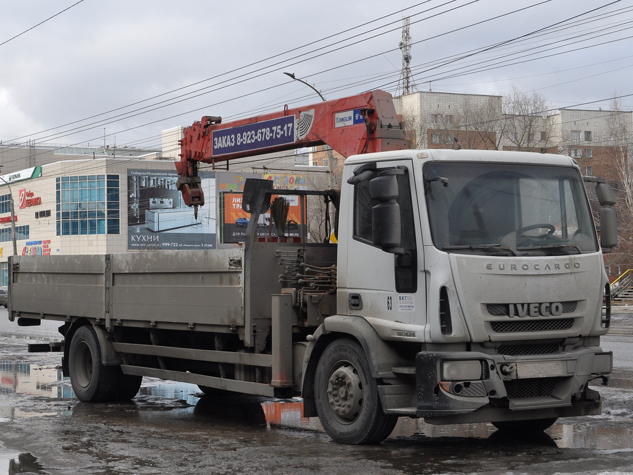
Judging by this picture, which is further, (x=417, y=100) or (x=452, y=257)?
(x=417, y=100)

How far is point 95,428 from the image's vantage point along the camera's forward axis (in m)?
8.62

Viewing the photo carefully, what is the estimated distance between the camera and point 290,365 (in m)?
7.99

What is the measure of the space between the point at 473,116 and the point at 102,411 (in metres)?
37.2

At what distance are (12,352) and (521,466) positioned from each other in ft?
49.4

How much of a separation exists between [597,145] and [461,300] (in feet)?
220

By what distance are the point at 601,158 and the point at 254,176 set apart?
2850cm

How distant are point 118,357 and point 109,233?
69966 mm

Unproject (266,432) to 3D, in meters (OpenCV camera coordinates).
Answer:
(-0.50, 1.93, 8.45)

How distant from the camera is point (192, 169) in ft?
38.9

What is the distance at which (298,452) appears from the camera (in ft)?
23.8

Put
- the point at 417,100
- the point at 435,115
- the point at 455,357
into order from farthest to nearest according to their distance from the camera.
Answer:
1. the point at 417,100
2. the point at 435,115
3. the point at 455,357

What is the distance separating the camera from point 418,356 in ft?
22.2

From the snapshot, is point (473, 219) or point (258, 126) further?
point (258, 126)

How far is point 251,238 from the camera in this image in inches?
319

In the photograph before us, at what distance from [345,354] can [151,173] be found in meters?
74.3

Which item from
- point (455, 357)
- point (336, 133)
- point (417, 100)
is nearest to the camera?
point (455, 357)

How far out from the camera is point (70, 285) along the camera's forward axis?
442 inches

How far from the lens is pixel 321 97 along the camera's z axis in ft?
90.8

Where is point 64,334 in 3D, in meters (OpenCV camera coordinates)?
(-3.44, 1.32, 11.67)

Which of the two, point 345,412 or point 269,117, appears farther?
point 269,117

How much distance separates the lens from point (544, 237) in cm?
716

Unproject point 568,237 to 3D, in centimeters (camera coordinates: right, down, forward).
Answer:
(214, 0, 726)
